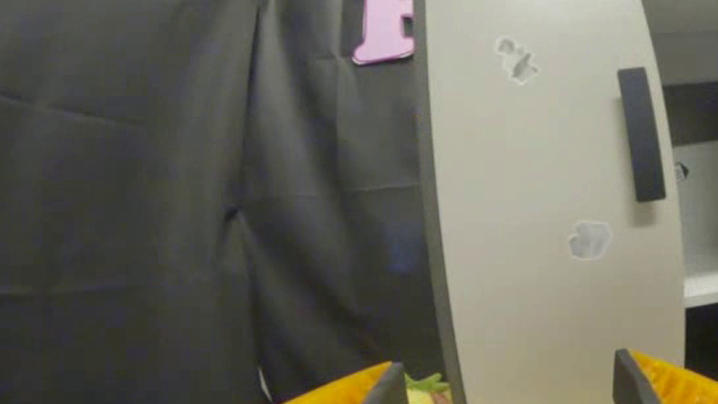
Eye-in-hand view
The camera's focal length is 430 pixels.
Q: Give an estimate of the distance between point <177, 348> and point <460, 196>. Give it in mm. Return JSON.
A: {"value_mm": 823}
Q: What is the distance between point <440, 116> and point <542, 284>, measured point to point, in mm? Return JSON.
A: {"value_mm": 241}
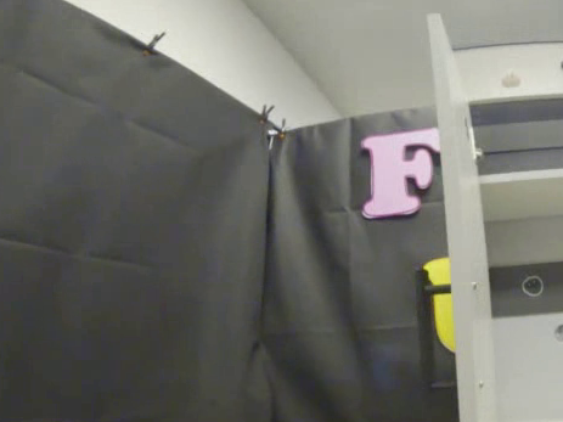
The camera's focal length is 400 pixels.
Q: Give an estimate of the distance between point <510, 300> and point <180, 373>. Give it in mm. Return JSON.
A: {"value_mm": 397}
Q: What is the distance between point <138, 421> and point <292, 367>, measured point to point, in mm? Return JSON.
A: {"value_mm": 228}
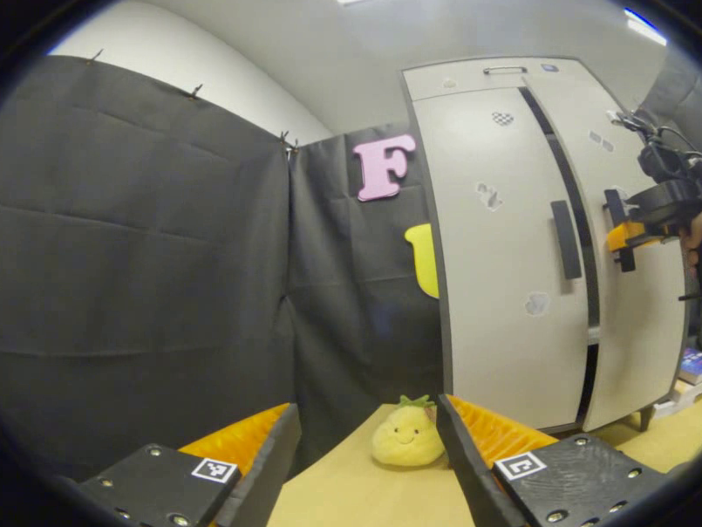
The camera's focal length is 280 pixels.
Q: Give an estimate of the distance between the yellow plush toy @ <405, 437> and the beige shoe cabinet @ <495, 254>. Give it in mm. Return JSON.
A: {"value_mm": 523}
Q: What is the distance between point <296, 331> and point <214, 306>, measured point to point, in mm? Return JSON.
A: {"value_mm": 441}
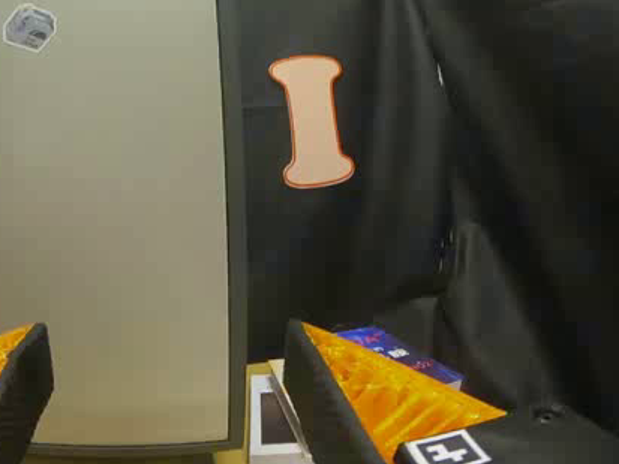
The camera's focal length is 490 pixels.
Q: Give an estimate of the distance between the pale grey double-door shoe cabinet @ <21, 105> and point <390, 403>. Give it in mm. Return JSON.
A: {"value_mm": 363}
Q: What is the distance between point <216, 192> and point <125, 151>, measured point to point, in mm? Return JSON.
A: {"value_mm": 84}
